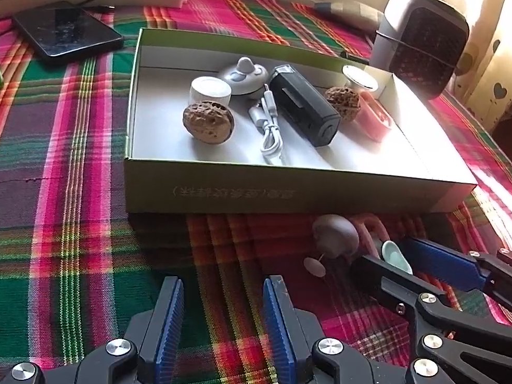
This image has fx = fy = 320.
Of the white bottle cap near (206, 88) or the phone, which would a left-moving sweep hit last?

The phone

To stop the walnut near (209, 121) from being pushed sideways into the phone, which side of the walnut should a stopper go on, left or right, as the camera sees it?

Left

